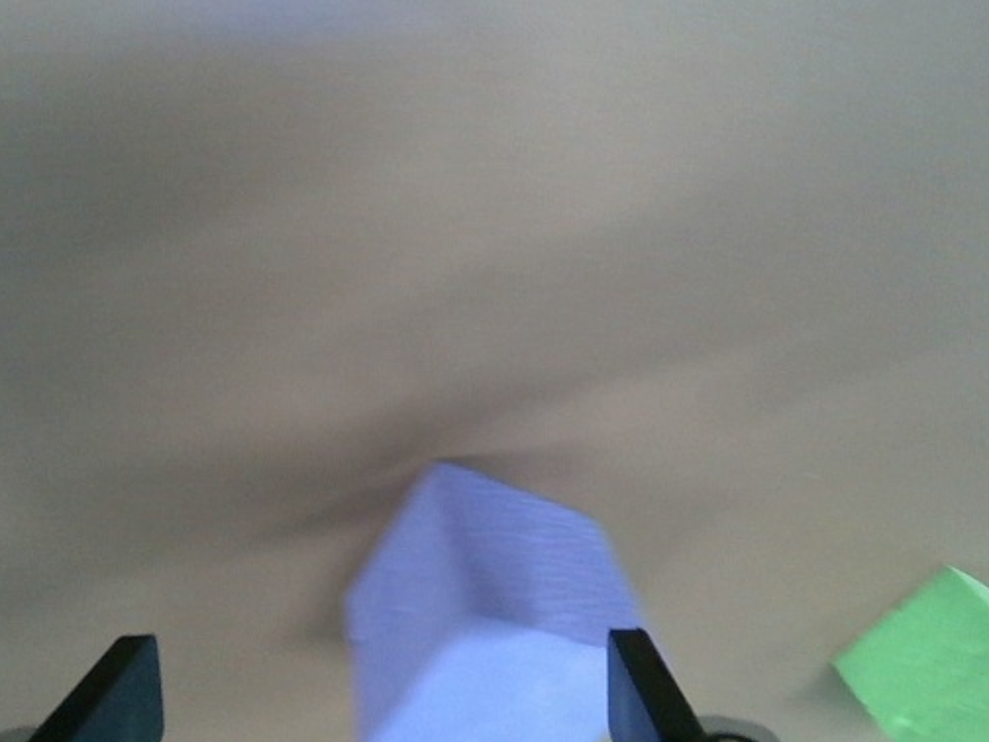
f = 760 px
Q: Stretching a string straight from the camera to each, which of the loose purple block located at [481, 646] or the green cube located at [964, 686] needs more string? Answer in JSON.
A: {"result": "the green cube"}
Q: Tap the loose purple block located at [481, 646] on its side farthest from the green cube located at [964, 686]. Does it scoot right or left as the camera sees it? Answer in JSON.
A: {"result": "right"}
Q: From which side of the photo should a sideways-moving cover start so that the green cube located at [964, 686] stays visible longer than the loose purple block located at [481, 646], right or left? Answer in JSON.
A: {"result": "left"}
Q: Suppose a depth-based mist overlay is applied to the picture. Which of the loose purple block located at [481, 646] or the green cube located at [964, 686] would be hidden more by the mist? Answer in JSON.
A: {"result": "the green cube"}
